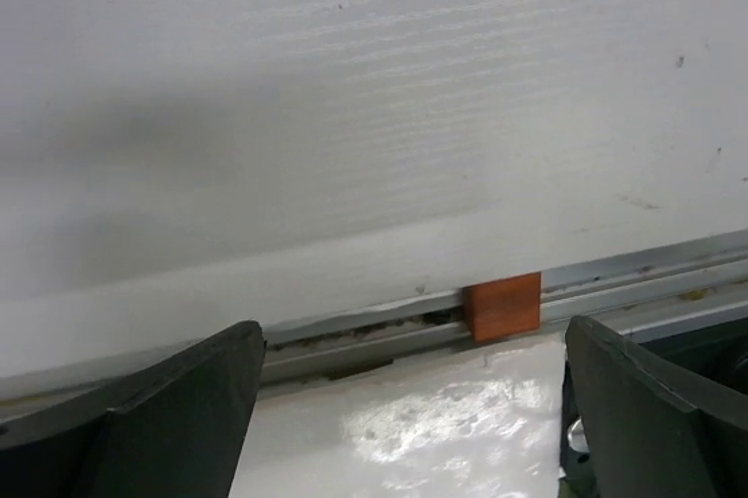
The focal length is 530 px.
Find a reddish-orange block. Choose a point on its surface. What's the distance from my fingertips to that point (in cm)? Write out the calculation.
Where the fingertips would meet: at (414, 330), depth ≈ 14.9 cm
Reddish-orange block: at (503, 307), depth ≈ 21.8 cm
Forward = object depth - fingertip depth = 21.8 - 14.9 = 6.9 cm
Right of the fingertips ≈ 3.4 cm
Down from the fingertips ≈ 0.0 cm
Total distance = sqrt(forward^2 + right^2 + down^2) = sqrt(6.9^2 + 3.4^2 + 0.0^2) = 7.7 cm
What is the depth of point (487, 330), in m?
0.22
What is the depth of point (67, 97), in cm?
14.5
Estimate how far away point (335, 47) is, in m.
0.15
